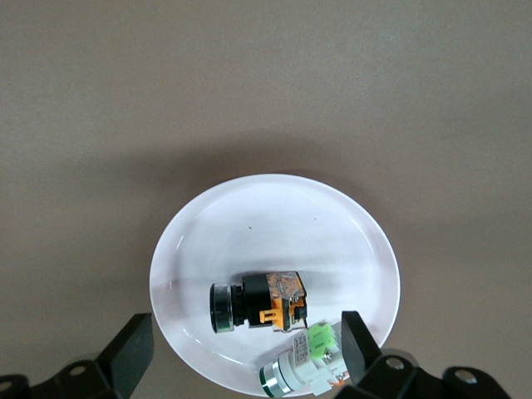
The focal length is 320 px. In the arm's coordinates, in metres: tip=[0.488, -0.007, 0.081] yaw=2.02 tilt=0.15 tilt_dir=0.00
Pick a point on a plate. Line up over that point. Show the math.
Plate: at (274, 219)
Where the gripper would land: (260, 249)
Offset right in the picture ~ 0.011 m
Offset up in the picture ~ 0.025 m
Picture right, in the arm's axes = (cos(yaw), sin(yaw)) = (cos(2.02), sin(2.02)) = (-0.434, 0.901)
Picture up, in the arm's axes = (-sin(yaw), cos(yaw)) = (-0.901, -0.434)
Move = offset right * picture right + offset up * picture up = 0.011 * (-0.434, 0.901) + 0.025 * (-0.901, -0.434) = (-0.027, -0.001) m
Target = tip + move = (0.488, -0.007) + (-0.027, -0.001) = (0.461, -0.008) m
Length of the move = sqrt((-0.027)**2 + (-0.001)**2) = 0.027 m
Lined up to begin with (within 0.02 m)? 0.027 >= 0.02, so no
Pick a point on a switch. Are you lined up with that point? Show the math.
Switch: at (258, 302)
Where the gripper would land: (260, 249)
Offset right in the picture ~ 0.002 m
Offset up in the picture ~ -0.024 m
Picture right, in the arm's axes = (cos(yaw), sin(yaw)) = (cos(2.02), sin(2.02)) = (-0.434, 0.901)
Picture up, in the arm's axes = (-sin(yaw), cos(yaw)) = (-0.901, -0.434)
Move = offset right * picture right + offset up * picture up = 0.002 * (-0.434, 0.901) + (-0.024) * (-0.901, -0.434) = (0.021, 0.012) m
Target = tip + move = (0.488, -0.007) + (0.021, 0.012) = (0.509, 0.005) m
Length of the move = sqrt(0.021**2 + 0.012**2) = 0.024 m
Lined up (within 0.02 m)? 0.024 >= 0.02, so no
